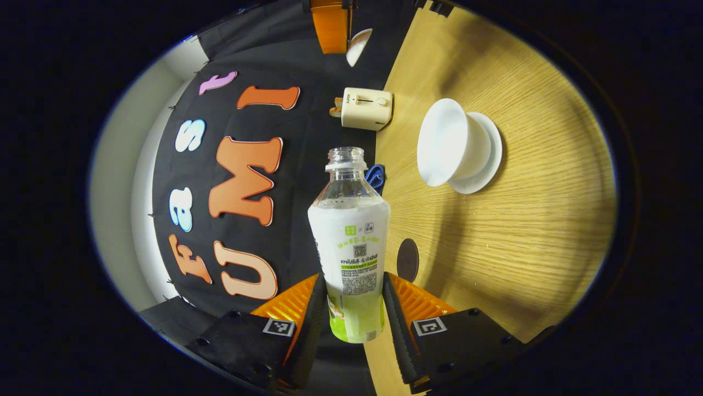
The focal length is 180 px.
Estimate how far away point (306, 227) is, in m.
0.59
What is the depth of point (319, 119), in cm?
58.8
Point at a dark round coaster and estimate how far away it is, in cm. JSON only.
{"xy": [408, 257], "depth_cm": 25.3}
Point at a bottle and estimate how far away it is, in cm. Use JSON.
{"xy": [350, 210], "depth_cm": 9.3}
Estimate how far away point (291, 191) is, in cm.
57.9
